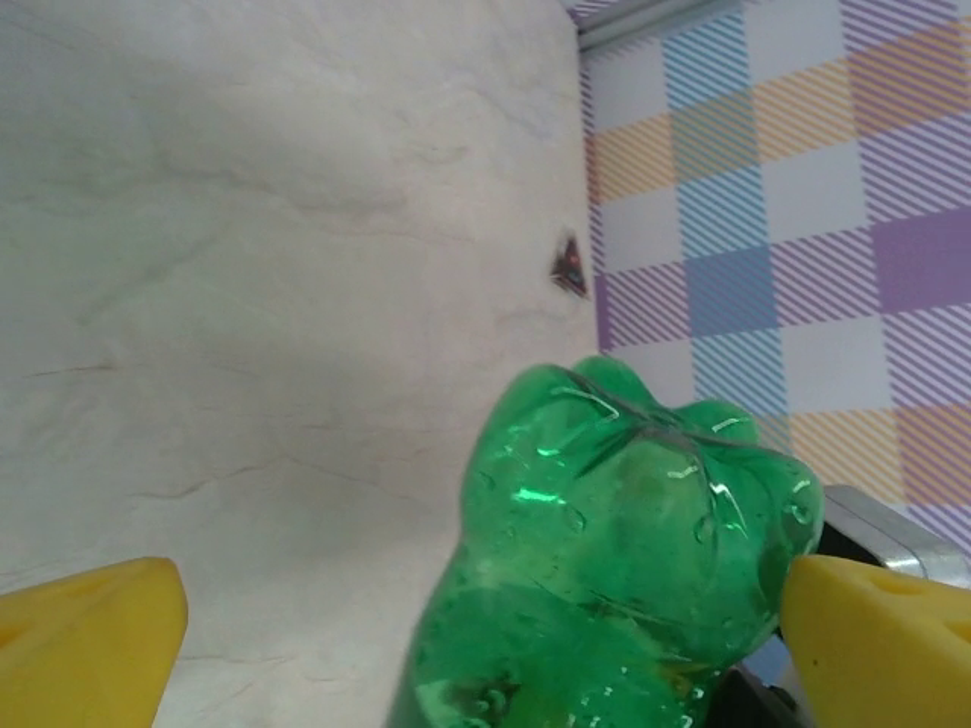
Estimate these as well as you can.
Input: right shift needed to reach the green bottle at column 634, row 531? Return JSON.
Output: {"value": true}
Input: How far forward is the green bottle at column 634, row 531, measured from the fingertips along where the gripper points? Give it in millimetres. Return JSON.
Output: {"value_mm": 5}
